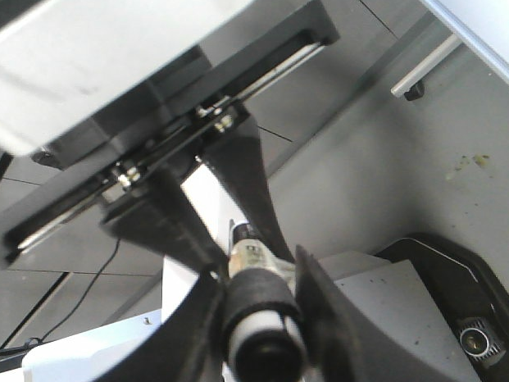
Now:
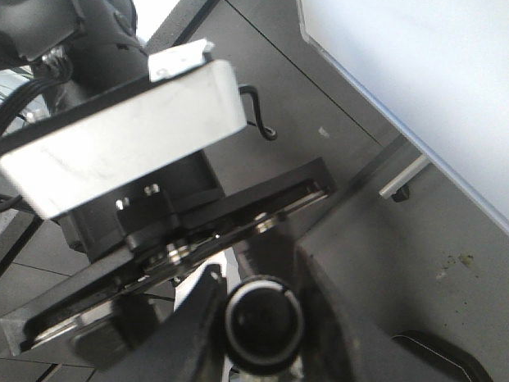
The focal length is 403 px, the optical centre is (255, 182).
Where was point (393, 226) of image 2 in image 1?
[404, 127]
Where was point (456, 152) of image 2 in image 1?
[500, 24]
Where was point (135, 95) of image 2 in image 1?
out of view
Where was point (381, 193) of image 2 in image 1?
[393, 90]
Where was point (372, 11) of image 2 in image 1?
out of view
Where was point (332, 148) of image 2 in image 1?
[339, 41]
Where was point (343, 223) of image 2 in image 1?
[349, 126]
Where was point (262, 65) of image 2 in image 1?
out of view
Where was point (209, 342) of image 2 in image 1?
on the gripper
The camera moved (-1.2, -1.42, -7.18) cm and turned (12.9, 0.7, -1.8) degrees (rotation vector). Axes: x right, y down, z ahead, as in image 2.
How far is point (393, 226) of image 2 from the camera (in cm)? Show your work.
In image 1: (404, 127)
Lens distortion: small
Corrected for the turn = (404, 127) rotated by (-12.9, -0.7, 1.8) degrees = (398, 223)
Parallax in x = 398 - 393 = 5 px, too small to triangulate
Estimated depth: about 114.9 cm
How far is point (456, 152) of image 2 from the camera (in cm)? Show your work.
In image 1: (500, 24)
Lens distortion: small
Corrected for the turn = (500, 24) rotated by (-12.9, -0.7, 1.8) degrees = (483, 129)
Parallax in x = 483 - 456 = 27 px
Pixels from centre = 483 - 255 = 228 px
Depth = (focal length * move right - pixels from centre * move ahead) / parallax = (403 * (-1.2) - 228 * (-7.18)) / 27 = (-483.6 - (-1637.04)) / 27 = 1153.44 / 27 = 42.7 cm
